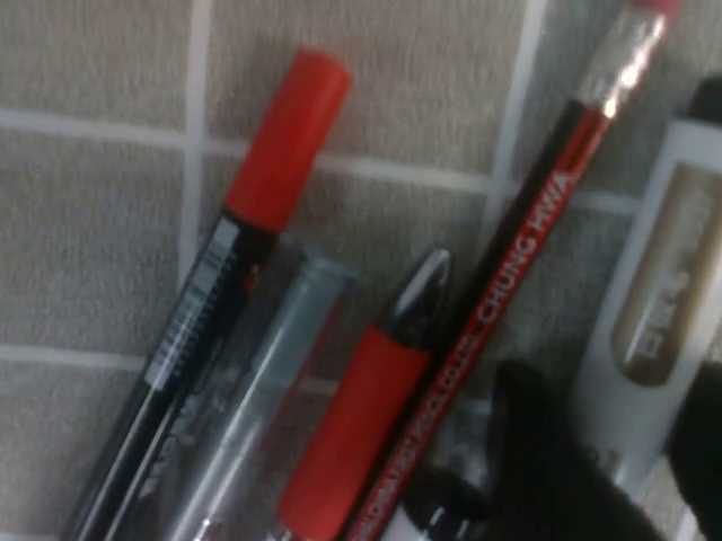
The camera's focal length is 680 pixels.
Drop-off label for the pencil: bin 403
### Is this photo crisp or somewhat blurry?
Somewhat blurry

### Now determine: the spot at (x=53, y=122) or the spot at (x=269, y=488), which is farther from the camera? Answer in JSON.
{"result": "spot at (x=269, y=488)"}

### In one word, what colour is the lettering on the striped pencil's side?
White

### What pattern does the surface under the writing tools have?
A grid of pale lines

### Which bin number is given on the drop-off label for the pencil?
The label says the pencil goes in bin 403.

